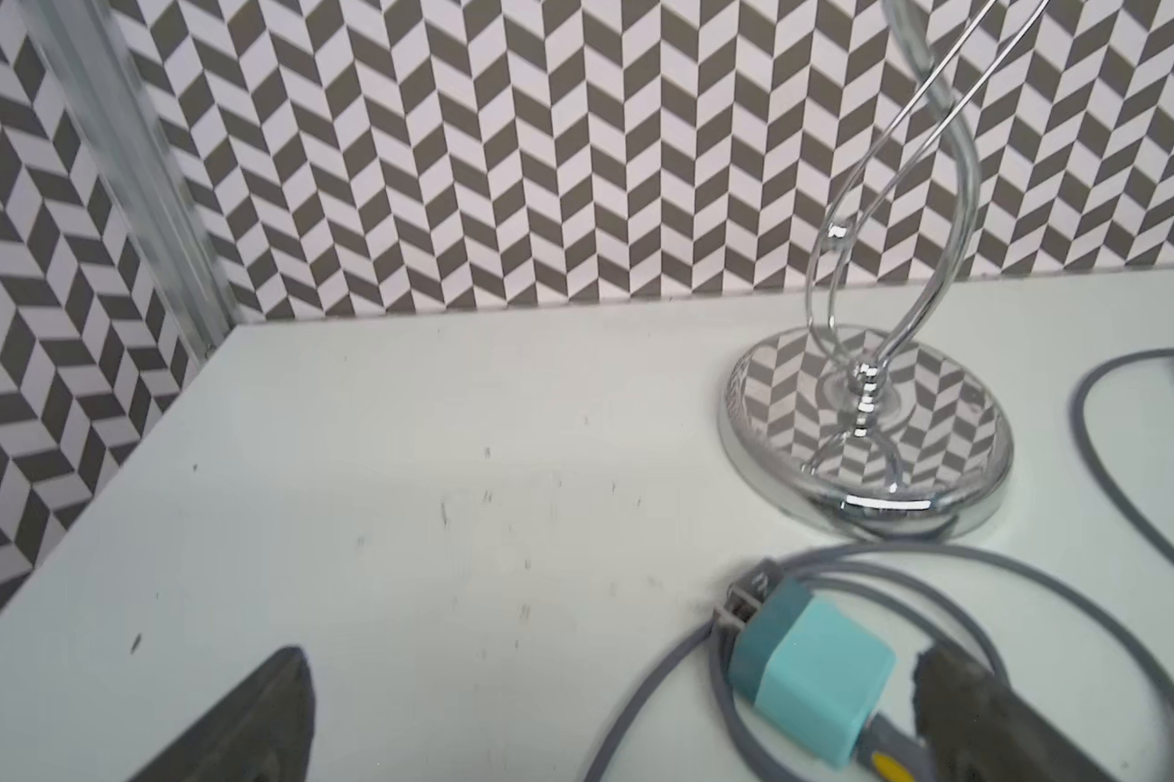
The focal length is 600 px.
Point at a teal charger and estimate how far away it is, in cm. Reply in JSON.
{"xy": [812, 680], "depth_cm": 21.4}
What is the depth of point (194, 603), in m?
0.28
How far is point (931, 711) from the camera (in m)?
0.09
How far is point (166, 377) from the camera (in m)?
0.45
